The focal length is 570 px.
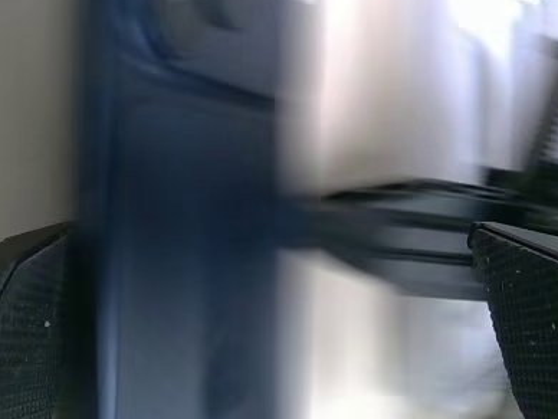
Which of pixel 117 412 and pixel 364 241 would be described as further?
pixel 364 241

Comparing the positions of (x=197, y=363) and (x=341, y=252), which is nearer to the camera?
(x=197, y=363)

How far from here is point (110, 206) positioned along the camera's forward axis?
9.2cm

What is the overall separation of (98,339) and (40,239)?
0.02 m

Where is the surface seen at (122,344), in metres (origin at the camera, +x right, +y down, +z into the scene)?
(-0.026, 0.023, 0.094)

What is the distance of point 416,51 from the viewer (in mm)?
220

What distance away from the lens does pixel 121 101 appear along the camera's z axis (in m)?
0.09

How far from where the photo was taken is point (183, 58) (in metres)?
0.10

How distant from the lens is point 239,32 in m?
0.12

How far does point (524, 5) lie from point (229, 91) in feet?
0.92

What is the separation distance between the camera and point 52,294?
0.08 m

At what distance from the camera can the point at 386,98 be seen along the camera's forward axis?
0.20 m

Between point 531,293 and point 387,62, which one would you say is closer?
point 531,293

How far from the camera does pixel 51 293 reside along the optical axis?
0.262ft

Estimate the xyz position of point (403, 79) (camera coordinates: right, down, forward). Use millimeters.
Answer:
(46, -48, 213)

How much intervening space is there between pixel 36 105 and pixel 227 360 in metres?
0.06

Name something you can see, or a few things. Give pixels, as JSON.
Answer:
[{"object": "phone", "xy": [187, 277]}]

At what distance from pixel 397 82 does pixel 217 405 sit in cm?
13.8
